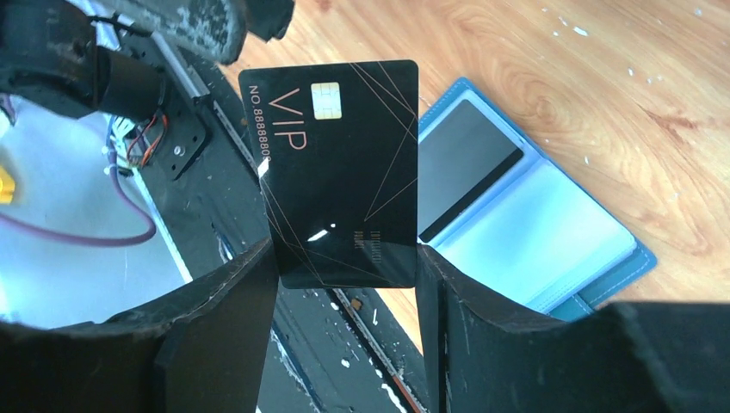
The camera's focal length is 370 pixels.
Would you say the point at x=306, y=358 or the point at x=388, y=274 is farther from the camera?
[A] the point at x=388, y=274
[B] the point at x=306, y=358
[B]
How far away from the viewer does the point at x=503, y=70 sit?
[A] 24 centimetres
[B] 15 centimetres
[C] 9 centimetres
[A]
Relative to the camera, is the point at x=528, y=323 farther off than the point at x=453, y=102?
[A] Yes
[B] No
[B]
